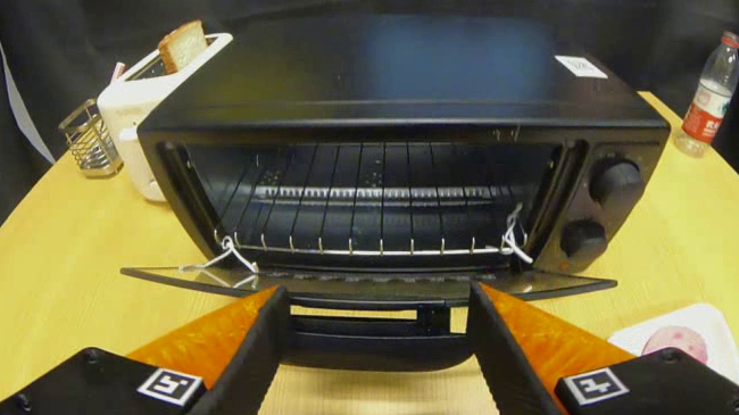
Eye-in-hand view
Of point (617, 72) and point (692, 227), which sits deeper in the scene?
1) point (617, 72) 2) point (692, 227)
1)
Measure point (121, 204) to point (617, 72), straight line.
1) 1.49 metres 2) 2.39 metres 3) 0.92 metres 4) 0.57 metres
3)
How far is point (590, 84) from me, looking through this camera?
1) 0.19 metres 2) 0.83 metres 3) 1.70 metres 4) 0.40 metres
1)
